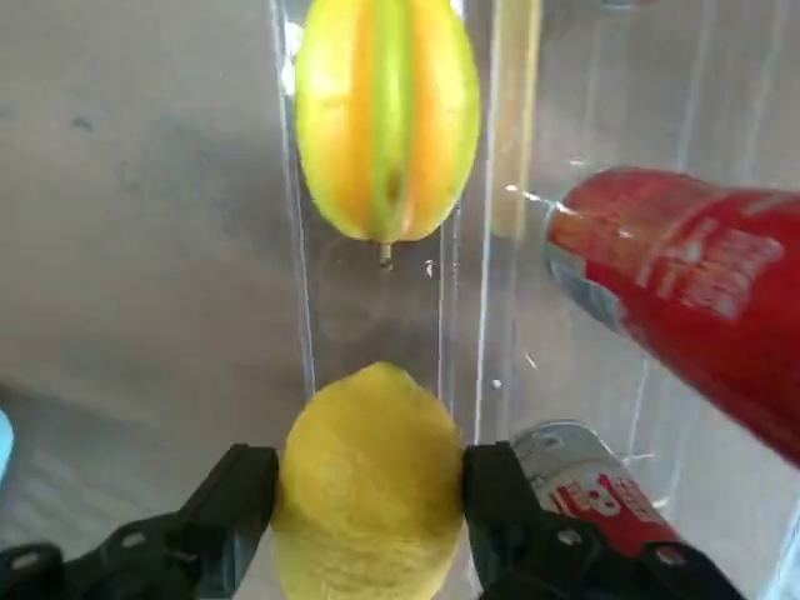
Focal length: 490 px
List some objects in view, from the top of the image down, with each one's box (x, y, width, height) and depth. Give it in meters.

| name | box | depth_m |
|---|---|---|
| clear plastic container | [0, 0, 800, 600] | 0.240 |
| red soda can | [545, 168, 255, 297] | 0.099 |
| light blue object | [0, 411, 14, 71] | 0.242 |
| red soda can | [511, 421, 169, 137] | 0.176 |

